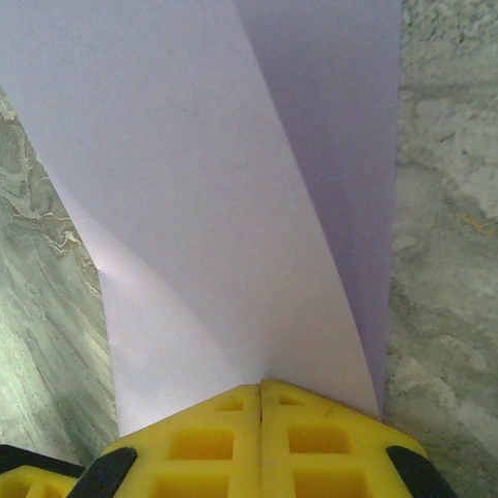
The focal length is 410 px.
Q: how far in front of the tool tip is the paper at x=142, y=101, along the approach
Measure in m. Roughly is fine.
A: ~0.04 metres
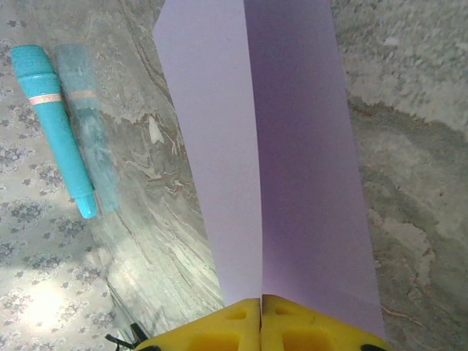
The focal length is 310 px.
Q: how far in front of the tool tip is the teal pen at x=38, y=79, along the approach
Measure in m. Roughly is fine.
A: ~0.35 metres
